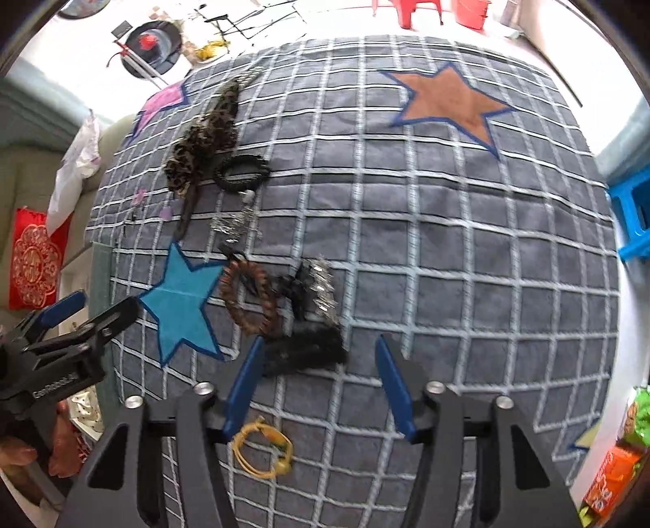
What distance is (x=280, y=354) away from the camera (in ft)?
0.564

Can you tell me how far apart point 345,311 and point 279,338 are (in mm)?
51

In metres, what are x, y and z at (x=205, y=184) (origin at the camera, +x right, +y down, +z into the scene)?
(-0.116, -0.096, 0.226)

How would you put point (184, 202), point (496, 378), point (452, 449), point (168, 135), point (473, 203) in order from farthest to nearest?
point (168, 135) > point (184, 202) > point (473, 203) > point (496, 378) > point (452, 449)

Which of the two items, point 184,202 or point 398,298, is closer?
point 398,298

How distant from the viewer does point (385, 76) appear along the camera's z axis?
0.198m

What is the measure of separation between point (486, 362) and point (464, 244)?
0.085 meters

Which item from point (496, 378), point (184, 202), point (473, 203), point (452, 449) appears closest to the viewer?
point (452, 449)

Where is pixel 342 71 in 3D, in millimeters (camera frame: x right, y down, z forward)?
(28, -237, 214)

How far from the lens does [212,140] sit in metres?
0.189

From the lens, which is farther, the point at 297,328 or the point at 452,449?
the point at 297,328

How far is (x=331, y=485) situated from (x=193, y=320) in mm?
184

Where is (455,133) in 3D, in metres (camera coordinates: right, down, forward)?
(0.121, -0.128, 0.169)

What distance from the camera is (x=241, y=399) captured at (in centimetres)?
7.9

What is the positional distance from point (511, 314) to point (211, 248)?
0.250 m

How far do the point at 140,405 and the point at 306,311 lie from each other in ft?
0.423

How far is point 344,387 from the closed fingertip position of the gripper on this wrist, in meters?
0.053

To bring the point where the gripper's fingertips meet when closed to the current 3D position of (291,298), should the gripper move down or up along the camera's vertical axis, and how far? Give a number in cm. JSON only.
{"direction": "up", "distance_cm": 2.2}

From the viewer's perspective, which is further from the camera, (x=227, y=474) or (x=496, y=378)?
(x=227, y=474)

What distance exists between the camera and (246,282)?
0.192m

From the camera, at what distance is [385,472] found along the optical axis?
0.461ft

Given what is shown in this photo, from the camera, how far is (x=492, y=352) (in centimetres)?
13.8

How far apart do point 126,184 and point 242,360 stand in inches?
14.41

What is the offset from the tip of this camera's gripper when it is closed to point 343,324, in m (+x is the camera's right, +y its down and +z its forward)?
(0.016, -0.005, 0.040)

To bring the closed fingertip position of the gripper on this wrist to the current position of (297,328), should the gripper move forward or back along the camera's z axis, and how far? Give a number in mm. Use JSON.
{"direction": "forward", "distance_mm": 47}

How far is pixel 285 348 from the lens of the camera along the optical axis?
17.1cm

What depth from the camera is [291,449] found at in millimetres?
160
